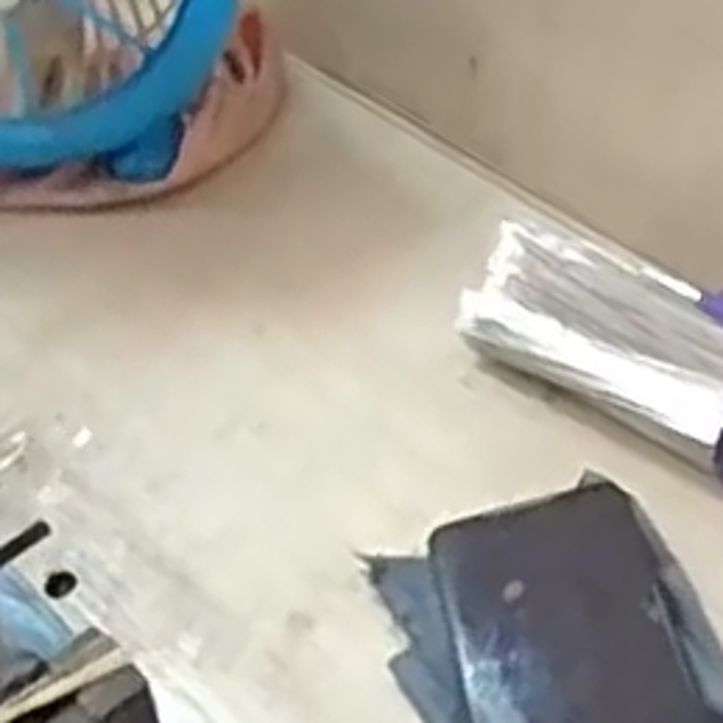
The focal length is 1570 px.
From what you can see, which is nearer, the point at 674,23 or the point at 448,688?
the point at 448,688

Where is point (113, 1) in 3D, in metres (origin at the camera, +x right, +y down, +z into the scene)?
(-0.134, -0.194, 0.835)

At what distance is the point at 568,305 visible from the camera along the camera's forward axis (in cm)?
64.0

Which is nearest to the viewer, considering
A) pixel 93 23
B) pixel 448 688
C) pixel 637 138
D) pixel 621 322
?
pixel 448 688

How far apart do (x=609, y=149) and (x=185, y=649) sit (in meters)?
0.30

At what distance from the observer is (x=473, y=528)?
2.009ft

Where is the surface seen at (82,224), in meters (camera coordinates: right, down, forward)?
(-0.141, -0.069, 0.789)

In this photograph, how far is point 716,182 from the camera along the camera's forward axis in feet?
2.20

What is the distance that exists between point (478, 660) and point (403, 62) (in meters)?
0.34

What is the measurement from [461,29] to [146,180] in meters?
0.17

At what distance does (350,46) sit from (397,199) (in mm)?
119

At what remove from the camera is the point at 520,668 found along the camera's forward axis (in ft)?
1.87

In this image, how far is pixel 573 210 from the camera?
2.447 feet

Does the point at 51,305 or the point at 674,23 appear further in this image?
the point at 51,305

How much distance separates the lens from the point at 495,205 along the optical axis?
718 millimetres

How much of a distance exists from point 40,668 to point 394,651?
20.9 cm

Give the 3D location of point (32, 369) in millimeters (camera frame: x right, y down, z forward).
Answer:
(-152, 4, 725)

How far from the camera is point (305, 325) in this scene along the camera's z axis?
2.346 feet

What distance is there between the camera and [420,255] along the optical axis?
717 mm

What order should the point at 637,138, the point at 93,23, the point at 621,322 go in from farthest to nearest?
the point at 93,23, the point at 637,138, the point at 621,322

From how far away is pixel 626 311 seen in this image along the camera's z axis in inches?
24.81

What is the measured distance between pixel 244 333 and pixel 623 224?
7.15 inches

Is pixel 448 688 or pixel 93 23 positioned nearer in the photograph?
pixel 448 688
